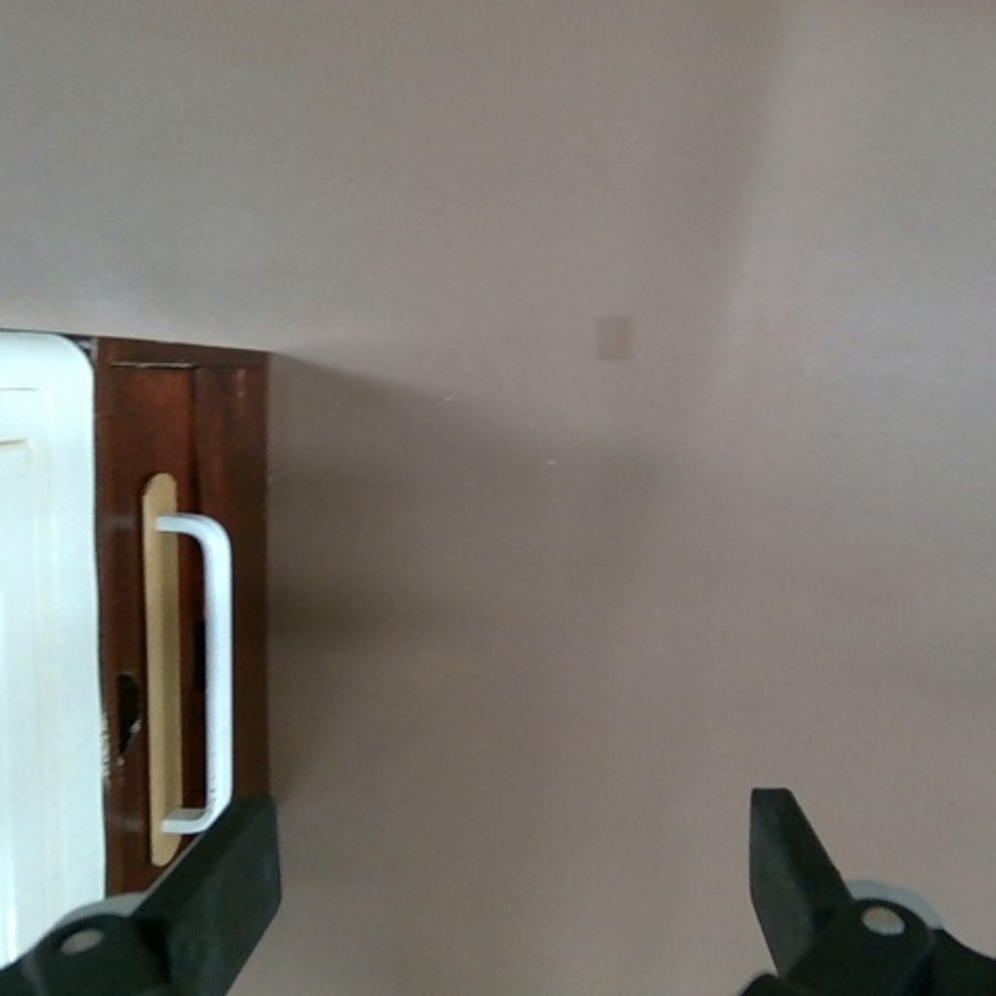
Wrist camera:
how far to the handle @ 214,675 from the fingertips
About 301 millimetres.
